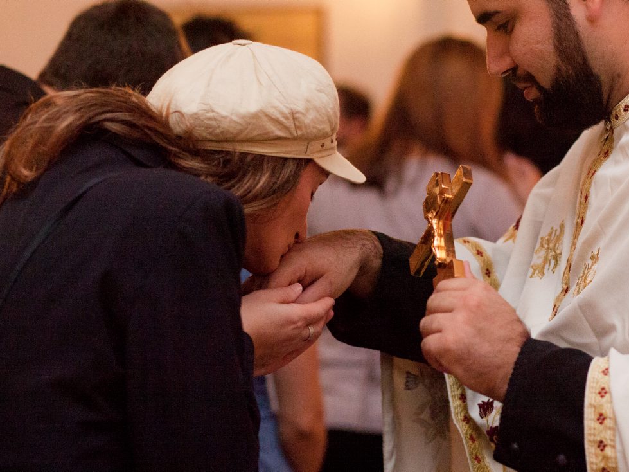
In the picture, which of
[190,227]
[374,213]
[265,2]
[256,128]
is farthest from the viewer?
[265,2]

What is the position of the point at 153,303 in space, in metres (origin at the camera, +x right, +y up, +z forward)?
(-0.23, -0.10, 1.20)

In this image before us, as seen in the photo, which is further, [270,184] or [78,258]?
[270,184]

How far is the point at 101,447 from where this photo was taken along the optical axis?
1.23 metres

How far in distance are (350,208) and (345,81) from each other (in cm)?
228

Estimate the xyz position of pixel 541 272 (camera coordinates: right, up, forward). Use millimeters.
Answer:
(536, -87, 2007)

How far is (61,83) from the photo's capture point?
8.93 ft

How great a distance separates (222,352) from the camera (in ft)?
4.13

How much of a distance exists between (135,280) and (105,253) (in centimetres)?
6

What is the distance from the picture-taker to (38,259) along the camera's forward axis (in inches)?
48.8

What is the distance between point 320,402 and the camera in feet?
8.64

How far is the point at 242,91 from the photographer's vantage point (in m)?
1.51

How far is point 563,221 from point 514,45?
0.44 m

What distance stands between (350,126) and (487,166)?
6.07 feet

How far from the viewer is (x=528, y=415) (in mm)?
1553

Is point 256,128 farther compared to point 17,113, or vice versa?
point 17,113

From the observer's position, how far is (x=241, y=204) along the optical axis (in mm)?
1411

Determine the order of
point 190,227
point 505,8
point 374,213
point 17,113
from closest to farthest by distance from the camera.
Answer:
1. point 190,227
2. point 505,8
3. point 17,113
4. point 374,213

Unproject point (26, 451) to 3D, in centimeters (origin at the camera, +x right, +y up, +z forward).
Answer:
(-41, -31, 122)

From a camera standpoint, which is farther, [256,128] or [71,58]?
[71,58]

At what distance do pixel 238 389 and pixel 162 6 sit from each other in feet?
13.4

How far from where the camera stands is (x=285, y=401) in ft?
8.41

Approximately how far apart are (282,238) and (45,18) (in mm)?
3368
